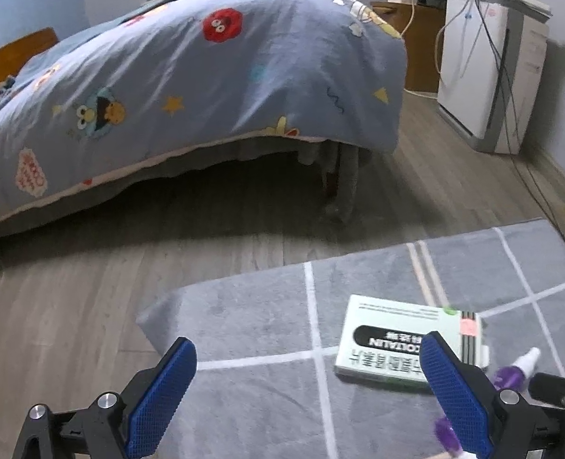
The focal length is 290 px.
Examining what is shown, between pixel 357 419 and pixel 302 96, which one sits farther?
pixel 302 96

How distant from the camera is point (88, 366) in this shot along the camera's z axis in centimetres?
46.8

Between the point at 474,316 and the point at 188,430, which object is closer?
the point at 188,430

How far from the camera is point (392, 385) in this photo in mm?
202

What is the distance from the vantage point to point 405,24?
3.496 ft

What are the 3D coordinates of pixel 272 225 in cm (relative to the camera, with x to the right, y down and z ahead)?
(-2.3, -1.0, 68.4)

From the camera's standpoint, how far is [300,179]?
80.1cm

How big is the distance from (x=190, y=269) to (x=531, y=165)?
1.224m

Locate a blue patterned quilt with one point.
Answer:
(197, 71)

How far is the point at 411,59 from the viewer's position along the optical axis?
3.903 ft

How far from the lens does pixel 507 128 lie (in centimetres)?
76.5

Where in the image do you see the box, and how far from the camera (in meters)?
(403, 343), 0.208 meters

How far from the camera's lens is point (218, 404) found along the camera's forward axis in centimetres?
20.7

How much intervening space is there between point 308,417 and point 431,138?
102.5cm

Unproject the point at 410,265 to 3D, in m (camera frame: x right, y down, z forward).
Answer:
(0.135, 0.036, 0.282)

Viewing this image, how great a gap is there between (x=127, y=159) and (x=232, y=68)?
314 mm

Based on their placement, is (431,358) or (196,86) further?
(196,86)

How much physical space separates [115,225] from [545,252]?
0.992m

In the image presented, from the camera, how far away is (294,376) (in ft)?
0.722
